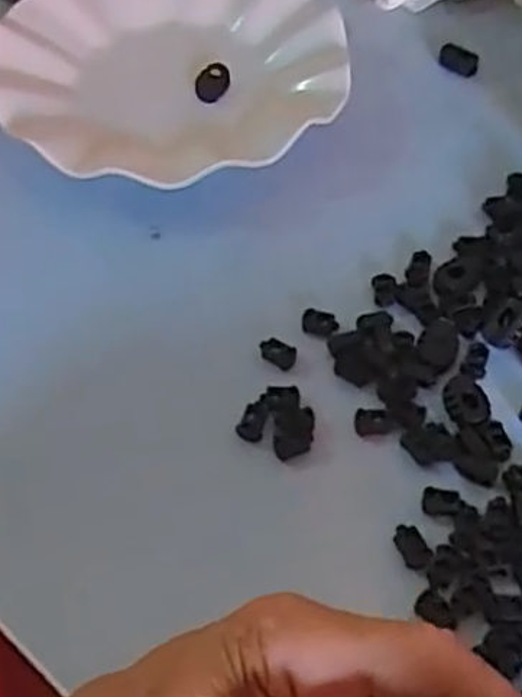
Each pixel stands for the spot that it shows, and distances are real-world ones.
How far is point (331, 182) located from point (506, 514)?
0.18 metres

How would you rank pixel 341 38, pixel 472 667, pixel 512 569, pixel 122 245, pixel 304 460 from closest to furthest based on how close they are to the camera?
pixel 472 667 < pixel 512 569 < pixel 304 460 < pixel 122 245 < pixel 341 38

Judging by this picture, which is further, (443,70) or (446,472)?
(443,70)

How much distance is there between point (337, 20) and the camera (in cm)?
45.1

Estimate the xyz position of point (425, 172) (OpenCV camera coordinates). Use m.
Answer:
(0.081, -0.087, 0.426)

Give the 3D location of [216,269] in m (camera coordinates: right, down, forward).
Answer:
(-0.020, -0.036, 0.399)

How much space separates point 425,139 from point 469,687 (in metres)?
0.29

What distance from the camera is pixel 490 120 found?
17.51 inches

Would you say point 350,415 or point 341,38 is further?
point 341,38

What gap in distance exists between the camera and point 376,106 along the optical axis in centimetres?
44.2

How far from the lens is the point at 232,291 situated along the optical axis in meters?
0.39

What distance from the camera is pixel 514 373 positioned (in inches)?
14.03

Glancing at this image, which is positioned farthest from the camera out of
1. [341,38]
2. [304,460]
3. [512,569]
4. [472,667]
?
[341,38]

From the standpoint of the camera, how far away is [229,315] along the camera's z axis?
385mm

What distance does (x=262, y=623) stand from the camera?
23.5 centimetres

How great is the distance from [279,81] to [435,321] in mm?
163

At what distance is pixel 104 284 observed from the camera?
15.66 inches

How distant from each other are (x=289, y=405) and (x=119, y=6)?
0.28 m

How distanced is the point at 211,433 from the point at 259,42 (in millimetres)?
230

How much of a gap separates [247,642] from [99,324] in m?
0.19

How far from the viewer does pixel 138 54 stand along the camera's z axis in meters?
0.48

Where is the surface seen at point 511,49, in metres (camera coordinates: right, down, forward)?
(0.136, -0.163, 0.467)
